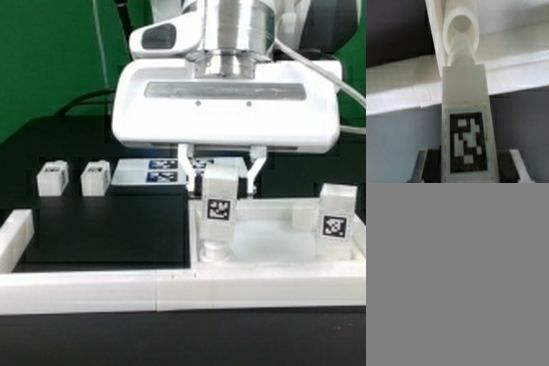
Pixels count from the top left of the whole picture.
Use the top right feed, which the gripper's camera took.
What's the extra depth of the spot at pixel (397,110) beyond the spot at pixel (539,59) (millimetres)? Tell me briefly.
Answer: About 87 millimeters.
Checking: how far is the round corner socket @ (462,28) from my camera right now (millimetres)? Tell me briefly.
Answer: 129 millimeters.
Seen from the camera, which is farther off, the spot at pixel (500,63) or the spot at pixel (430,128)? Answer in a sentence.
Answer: It's the spot at pixel (430,128).
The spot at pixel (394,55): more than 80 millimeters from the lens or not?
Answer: Yes
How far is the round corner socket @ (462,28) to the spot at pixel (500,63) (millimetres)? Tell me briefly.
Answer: Straight line: 43 millimeters.
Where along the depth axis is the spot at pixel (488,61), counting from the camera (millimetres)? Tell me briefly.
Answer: Somewhere near 132 millimeters.
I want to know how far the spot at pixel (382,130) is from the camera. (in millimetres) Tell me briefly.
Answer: 238 millimeters from the camera.
